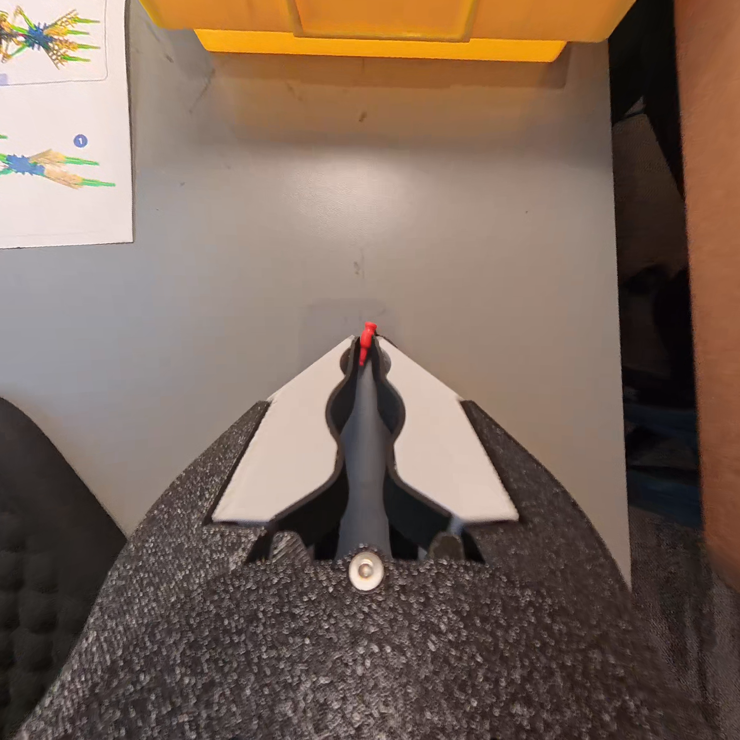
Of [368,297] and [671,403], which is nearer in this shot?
[368,297]

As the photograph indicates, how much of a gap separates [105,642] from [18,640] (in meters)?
0.15

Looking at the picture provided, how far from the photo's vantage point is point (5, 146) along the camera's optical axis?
0.526ft

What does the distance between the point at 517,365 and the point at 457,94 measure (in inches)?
5.78

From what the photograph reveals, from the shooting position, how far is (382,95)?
16.5 cm

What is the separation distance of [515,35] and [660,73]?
0.270ft

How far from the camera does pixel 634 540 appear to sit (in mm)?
856

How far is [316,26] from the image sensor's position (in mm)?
135

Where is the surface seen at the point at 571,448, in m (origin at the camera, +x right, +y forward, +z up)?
(0.100, 0.154, -0.039)

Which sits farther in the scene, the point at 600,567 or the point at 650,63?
the point at 650,63

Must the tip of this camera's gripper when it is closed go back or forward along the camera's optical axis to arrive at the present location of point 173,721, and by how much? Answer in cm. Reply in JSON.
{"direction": "back", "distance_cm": 11.5}

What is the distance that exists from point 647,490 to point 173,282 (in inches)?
12.31

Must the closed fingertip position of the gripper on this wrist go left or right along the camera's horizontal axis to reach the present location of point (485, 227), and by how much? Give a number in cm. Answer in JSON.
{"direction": "right", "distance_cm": 6.0}

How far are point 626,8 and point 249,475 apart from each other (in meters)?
0.22

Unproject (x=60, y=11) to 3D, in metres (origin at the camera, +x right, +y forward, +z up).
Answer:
(-0.164, 0.164, 0.190)

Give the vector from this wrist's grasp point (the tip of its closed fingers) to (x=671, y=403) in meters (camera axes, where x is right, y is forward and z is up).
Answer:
(0.178, 0.031, -0.034)

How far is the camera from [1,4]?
165 mm

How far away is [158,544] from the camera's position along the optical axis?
0.193ft

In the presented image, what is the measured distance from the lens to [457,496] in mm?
68

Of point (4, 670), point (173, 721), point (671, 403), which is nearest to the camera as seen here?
point (173, 721)

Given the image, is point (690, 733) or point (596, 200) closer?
point (690, 733)

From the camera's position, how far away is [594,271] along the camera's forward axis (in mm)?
160

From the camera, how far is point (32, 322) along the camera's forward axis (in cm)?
15.5

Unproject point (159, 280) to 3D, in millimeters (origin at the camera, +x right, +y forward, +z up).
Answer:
(-107, 158, 46)

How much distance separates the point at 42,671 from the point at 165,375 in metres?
0.13

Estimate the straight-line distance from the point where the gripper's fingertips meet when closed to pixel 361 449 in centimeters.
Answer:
5.4

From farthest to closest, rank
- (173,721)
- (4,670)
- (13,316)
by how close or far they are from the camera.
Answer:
(13,316) → (4,670) → (173,721)
